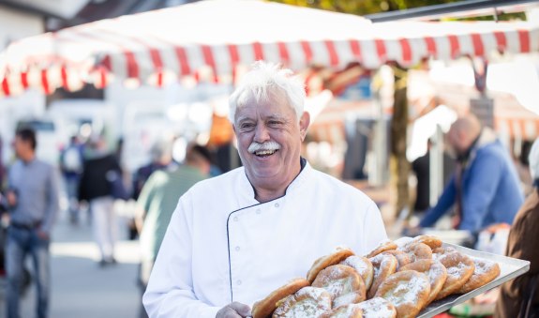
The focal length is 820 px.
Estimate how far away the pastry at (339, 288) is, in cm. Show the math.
Edges: (326, 267), (358, 302)
True size ≈ 14.8 cm
Apparent size = √((358 − 326)² + (302 − 267)²) = 47 px
Depth = focal length × true size / apparent size = 820 × 14.8 / 47 = 258.2 cm
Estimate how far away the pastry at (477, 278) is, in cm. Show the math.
Edges: (480, 258), (464, 293)
True size ≈ 12.5 cm
Apparent size = √((480 − 464)² + (293 − 258)²) = 38 px
Depth = focal length × true size / apparent size = 820 × 12.5 / 38 = 269.7 cm
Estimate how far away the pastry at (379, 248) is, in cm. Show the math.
Edges: (365, 256), (397, 245)
True size ≈ 11.6 cm
Apparent size = √((397 − 365)² + (256 − 245)²) = 34 px
Depth = focal length × true size / apparent size = 820 × 11.6 / 34 = 279.8 cm
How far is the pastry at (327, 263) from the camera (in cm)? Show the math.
Edges: (306, 279), (350, 249)
True size ≈ 17.5 cm
Apparent size = √((350 − 306)² + (279 − 249)²) = 53 px
Depth = focal length × true size / apparent size = 820 × 17.5 / 53 = 270.8 cm
